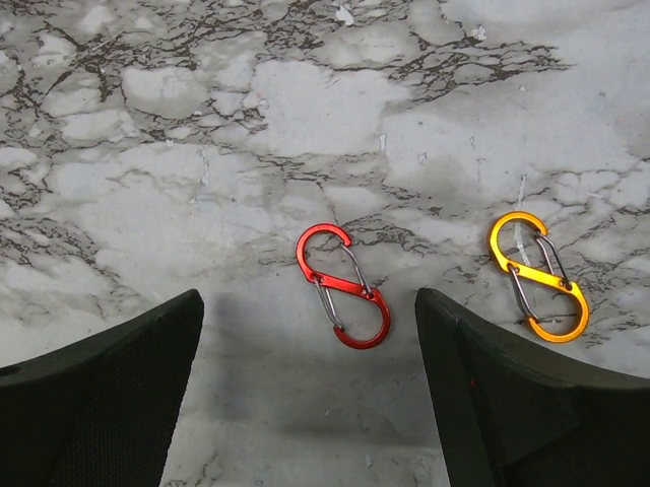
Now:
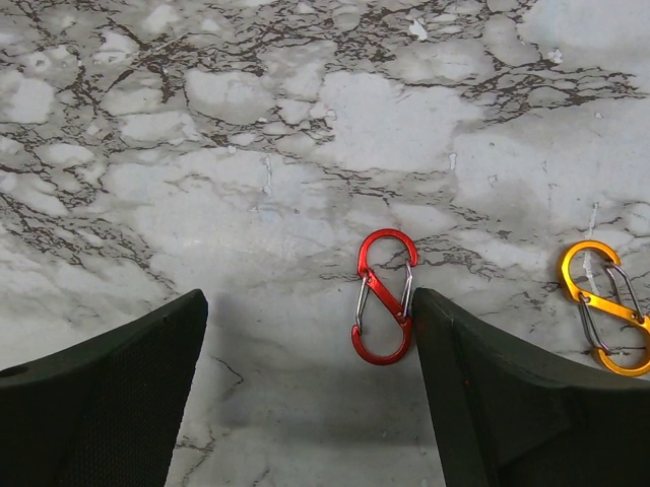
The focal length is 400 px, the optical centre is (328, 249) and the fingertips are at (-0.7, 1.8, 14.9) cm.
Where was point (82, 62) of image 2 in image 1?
[22, 66]
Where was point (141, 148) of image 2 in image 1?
[82, 147]
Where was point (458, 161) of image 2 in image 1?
[388, 142]
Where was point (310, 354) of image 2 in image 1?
[253, 338]
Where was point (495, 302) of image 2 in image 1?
[429, 278]
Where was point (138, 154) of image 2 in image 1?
[80, 153]
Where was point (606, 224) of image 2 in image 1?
[535, 195]
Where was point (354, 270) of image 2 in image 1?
[292, 254]
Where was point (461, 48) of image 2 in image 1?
[387, 30]
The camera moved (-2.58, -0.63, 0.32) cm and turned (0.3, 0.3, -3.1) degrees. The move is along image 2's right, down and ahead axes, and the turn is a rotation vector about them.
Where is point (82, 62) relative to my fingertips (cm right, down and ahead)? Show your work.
Same point in image 1: (22, 66)
Lens distortion: small
Corrected for the turn = (22, 66) rotated by (-0.3, -0.3, 3.1) degrees = (30, 51)
Disparity in x = 30 - 82 = -52 px
Pixels from centre = 30 - 328 = -298 px
Depth = (focal length * move right - pixels from centre * move ahead) / disparity = (400 * (-2.58) - (-298) * 0.32) / (-52) = (-1032 - (-95.36)) / (-52) = -936.64 / (-52) = 18.0 cm
Right of the camera: about -11.2 cm
Down from the camera: about -8.5 cm
Offset = (right, down, depth) - fingertips = (-11.2, -8.5, 18.0) - (-0.7, 1.8, 14.9) = (-10.5, -10.3, 3.1) cm
Is that point where the fingertips would close? no
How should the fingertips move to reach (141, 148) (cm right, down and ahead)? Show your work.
Same point in image 1: (82, 147)
Lens distortion: small
Corrected for the turn = (82, 147) rotated by (-0.3, -0.3, 3.1) degrees = (85, 136)
Disparity in x = 85 - 141 = -56 px
Pixels from centre = 85 - 328 = -243 px
Depth = (focal length * move right - pixels from centre * move ahead) / disparity = (400 * (-2.58) - (-243) * 0.32) / (-56) = (-1032 - (-77.76)) / (-56) = -954.24 / (-56) = 17.0 cm
Right of the camera = (x - centre x) * depth / focal length = (141 - 328) * 17.0 / 400 = -7.9 cm
Down from the camera = (y - centre y) * depth / focal length = (148 - 249) * 17.0 / 400 = -4.3 cm
Offset = (right, down, depth) - fingertips = (-7.9, -4.3, 17.0) - (-0.7, 1.8, 14.9) = (-7.2, -6.1, 2.1) cm
Is that point where the fingertips would close? no
